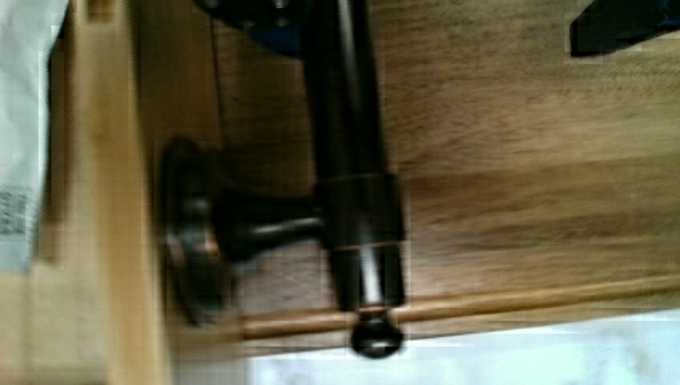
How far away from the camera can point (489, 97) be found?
0.216 m

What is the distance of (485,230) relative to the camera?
0.692 ft

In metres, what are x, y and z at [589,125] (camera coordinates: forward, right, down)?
(0.216, 0.105, -0.027)

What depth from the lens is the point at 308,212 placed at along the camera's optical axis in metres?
0.134

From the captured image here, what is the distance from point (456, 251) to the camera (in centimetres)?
21.0

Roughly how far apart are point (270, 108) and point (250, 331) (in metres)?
0.094

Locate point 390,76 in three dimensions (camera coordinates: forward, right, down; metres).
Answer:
(0.215, 0.019, -0.048)

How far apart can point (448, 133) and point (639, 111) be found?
85 mm

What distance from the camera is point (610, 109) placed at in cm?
21.8

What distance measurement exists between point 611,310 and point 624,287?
0.036 ft

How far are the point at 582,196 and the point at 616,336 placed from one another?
0.064m

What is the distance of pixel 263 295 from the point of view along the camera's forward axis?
0.678 feet

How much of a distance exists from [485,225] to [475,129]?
4.2cm

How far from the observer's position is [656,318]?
21.9 cm

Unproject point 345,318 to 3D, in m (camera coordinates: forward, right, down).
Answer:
(0.207, -0.001, 0.055)

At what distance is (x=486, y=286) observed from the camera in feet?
0.688

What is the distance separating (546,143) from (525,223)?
0.036 m

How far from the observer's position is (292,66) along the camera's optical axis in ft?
0.698
